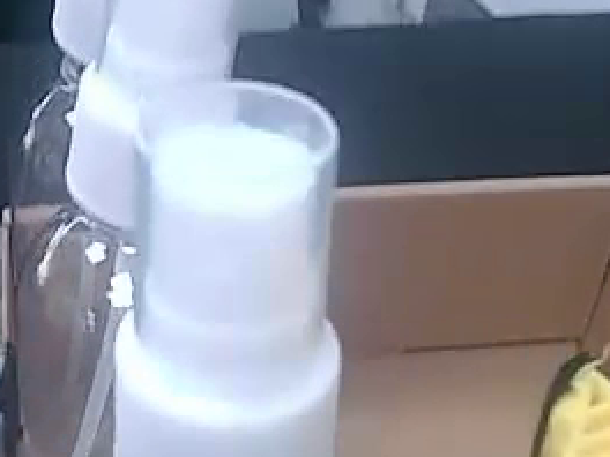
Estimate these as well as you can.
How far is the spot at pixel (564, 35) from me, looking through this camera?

Roughly 46.9 centimeters.

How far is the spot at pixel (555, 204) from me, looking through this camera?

Roughly 26.1 centimeters.

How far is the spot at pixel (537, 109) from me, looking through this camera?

Roughly 42.5 centimeters.

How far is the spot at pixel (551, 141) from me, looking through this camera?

Roughly 41.1 centimeters.

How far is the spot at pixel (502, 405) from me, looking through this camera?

Roughly 27.9 centimeters.

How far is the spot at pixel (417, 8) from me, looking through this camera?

Roughly 141.7 centimeters.

